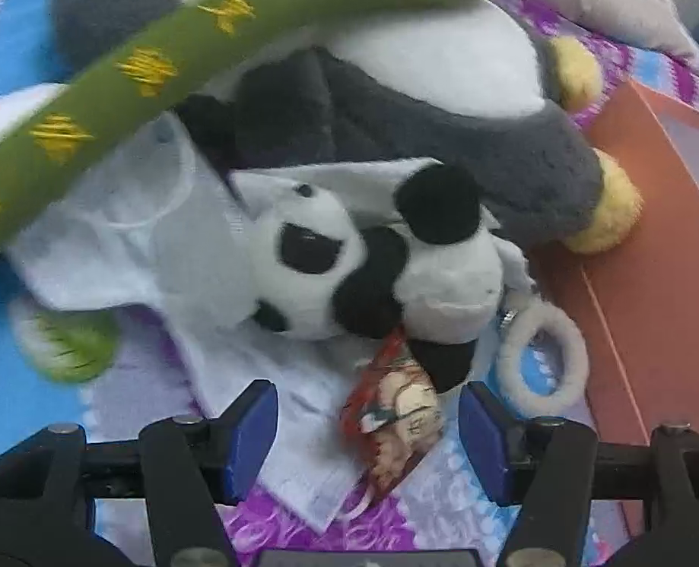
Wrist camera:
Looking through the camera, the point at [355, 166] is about 23.0 centimeters away.
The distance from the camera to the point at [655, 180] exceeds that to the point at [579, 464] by 18.5 centimeters.
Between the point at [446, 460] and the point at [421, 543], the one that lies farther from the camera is the point at [446, 460].
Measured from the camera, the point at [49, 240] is 19.1 centimeters away.
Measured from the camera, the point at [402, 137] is 23.7 centimeters away.
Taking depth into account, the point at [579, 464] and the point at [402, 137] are 17.9 centimeters apart.
